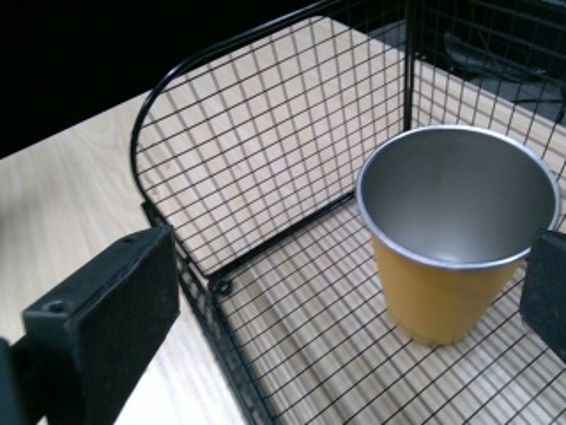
Q: what is distance of point x=351, y=388 to the camera
A. 23.1 cm
B. 10.8 cm
A: A
Q: what is distance of point x=91, y=294 to the camera
A. 6.3 cm
B. 4.2 cm
A: A
Q: what is distance of point x=145, y=239 to the camera
A. 85.6 cm
B. 18.3 cm
C. 39.6 cm
D. 8.5 cm
A: D
Q: what is distance of point x=64, y=271 to the camera
A. 34.6 cm
B. 20.8 cm
C. 12.4 cm
D. 57.8 cm
A: A
Q: what is distance of point x=462, y=277 to the camera
A. 68.7 cm
B. 31.6 cm
C. 149.3 cm
D. 14.5 cm
A: D
Q: what is distance of point x=361, y=200 to the camera
A. 66.8 cm
B. 26.6 cm
C. 42.2 cm
D. 16.8 cm
A: D
Q: What is the distance between the camera and point x=225, y=227?
A. 152.6 cm
B. 34.1 cm
C. 72.1 cm
A: B
